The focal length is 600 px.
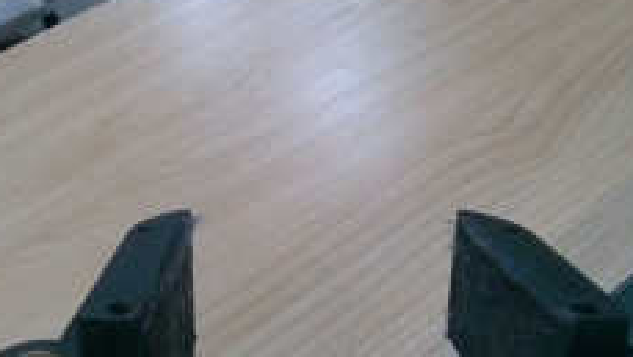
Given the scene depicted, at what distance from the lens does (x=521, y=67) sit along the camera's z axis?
0.35 meters

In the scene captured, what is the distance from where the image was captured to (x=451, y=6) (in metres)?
0.40

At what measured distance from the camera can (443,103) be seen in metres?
0.33

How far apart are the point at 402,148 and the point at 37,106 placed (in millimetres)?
253

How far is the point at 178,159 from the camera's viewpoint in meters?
0.34

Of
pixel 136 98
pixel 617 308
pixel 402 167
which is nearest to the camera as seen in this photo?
pixel 617 308

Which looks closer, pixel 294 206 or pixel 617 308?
pixel 617 308

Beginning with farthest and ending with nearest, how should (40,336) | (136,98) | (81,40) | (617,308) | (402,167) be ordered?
(81,40) > (136,98) > (402,167) > (40,336) > (617,308)

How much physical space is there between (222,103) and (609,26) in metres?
0.23

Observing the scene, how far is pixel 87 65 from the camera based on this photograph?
430 mm

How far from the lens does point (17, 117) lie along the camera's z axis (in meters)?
0.40

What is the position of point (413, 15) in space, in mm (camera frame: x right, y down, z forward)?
(61, -105, 403)

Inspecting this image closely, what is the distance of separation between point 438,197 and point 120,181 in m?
0.17

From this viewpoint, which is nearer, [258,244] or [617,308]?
[617,308]

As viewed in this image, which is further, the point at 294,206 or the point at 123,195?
the point at 123,195

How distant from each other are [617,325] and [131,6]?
47.7 cm

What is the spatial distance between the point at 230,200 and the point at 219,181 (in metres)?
0.02

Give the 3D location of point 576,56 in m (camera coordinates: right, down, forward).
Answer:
(0.140, -0.065, 0.345)

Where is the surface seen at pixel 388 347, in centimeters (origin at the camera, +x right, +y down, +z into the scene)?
(2.7, 6.6, 23.3)

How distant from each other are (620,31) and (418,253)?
19.0cm

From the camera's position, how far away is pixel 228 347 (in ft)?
0.80

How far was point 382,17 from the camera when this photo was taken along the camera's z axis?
408 mm

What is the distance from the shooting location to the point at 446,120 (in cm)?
32.4
